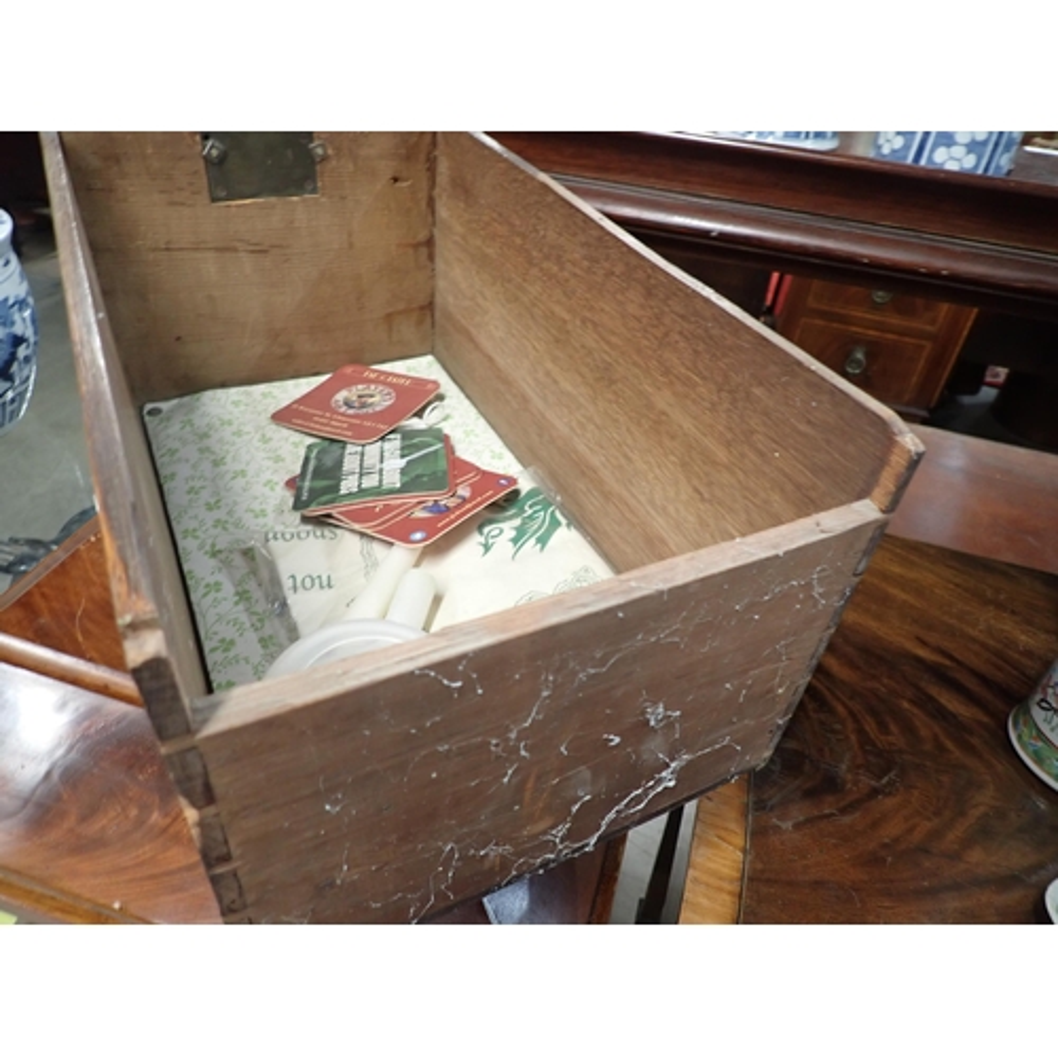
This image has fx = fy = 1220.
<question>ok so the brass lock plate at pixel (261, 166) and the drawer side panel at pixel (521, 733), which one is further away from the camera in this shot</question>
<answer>The brass lock plate.</answer>
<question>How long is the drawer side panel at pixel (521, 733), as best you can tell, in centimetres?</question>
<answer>27.4 centimetres.</answer>
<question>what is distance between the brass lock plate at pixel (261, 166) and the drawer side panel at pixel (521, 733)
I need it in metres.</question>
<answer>0.423 metres.</answer>
